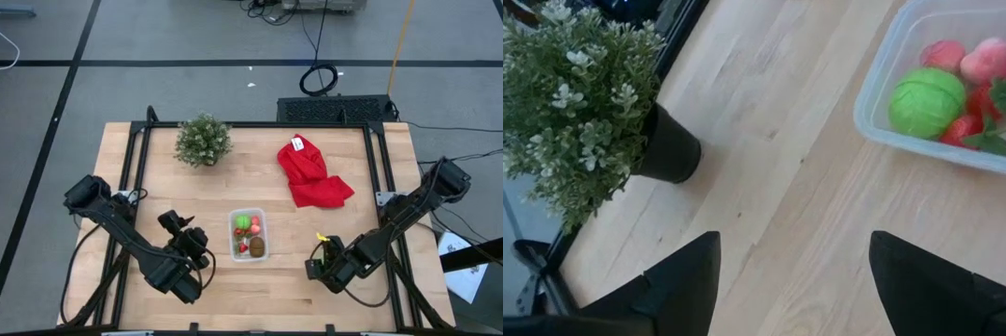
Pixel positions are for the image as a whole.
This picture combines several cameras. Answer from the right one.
How far does the tupperware at (x=973, y=83) sit from the gripper fingertips?

about 8.4 inches

Is the green ball at (x=926, y=103) at a distance of less than 4.7 inches from the tips of the gripper fingers?

nope

